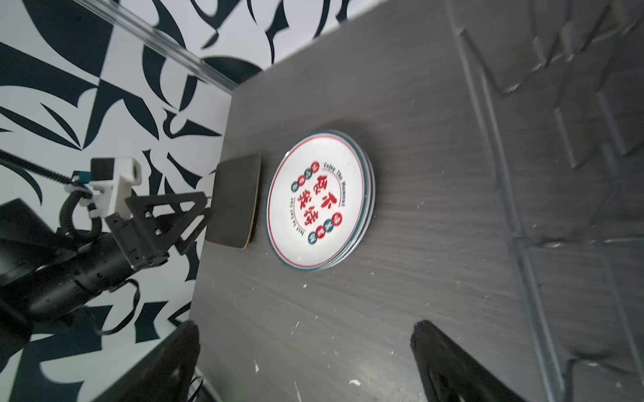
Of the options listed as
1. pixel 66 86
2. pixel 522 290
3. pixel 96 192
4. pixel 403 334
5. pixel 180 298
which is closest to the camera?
pixel 522 290

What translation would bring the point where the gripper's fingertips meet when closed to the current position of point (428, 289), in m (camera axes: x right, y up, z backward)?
(0.134, -0.039, -0.153)

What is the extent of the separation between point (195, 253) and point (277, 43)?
1.942 feet

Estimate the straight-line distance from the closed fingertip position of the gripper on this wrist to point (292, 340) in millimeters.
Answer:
310

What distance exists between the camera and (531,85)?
221mm

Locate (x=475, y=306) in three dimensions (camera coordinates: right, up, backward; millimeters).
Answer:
(163, -93, -218)

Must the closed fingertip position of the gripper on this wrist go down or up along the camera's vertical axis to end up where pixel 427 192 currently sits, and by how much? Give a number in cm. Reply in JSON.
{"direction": "up", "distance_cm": 6.3}

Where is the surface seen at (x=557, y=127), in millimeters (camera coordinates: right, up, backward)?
(225, 65, -203)

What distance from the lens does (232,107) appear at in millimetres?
690

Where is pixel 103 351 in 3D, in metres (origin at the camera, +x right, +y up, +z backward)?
(-0.498, -0.337, -0.548)

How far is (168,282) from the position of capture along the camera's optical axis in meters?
0.64

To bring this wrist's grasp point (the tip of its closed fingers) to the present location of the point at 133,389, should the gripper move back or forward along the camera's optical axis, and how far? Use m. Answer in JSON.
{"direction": "back", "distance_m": 0.033}

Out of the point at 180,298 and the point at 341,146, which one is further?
the point at 180,298

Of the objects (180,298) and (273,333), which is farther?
(180,298)

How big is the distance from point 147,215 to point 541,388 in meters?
0.40

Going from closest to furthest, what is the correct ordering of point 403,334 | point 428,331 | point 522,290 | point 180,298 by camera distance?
point 428,331 → point 522,290 → point 403,334 → point 180,298

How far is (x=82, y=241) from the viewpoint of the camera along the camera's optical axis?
0.27m

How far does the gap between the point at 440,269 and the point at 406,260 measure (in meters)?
0.04

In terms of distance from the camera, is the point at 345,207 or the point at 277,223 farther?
the point at 277,223

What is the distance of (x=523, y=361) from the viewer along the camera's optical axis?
190mm

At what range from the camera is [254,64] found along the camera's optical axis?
62.7cm

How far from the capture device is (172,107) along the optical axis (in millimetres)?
636

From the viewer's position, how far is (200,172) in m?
0.70

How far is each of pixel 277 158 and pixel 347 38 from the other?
9.67 inches

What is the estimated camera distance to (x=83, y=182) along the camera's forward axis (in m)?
0.28

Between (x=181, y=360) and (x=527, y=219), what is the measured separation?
0.28 m

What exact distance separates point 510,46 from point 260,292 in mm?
484
